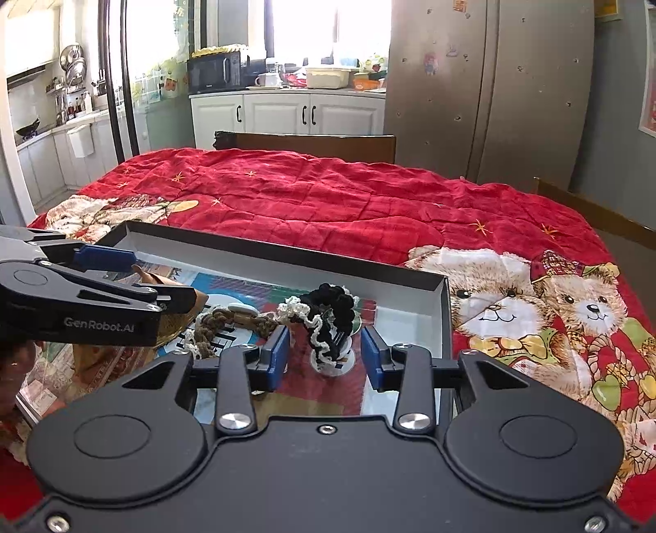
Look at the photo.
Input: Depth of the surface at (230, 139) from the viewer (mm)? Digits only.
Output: 714
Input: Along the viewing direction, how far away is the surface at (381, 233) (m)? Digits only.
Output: 0.325
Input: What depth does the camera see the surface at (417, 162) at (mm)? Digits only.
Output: 1237
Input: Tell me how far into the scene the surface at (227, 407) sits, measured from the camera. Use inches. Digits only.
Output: 2.4
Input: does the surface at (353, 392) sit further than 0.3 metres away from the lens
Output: No
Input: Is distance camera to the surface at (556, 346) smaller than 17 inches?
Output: Yes
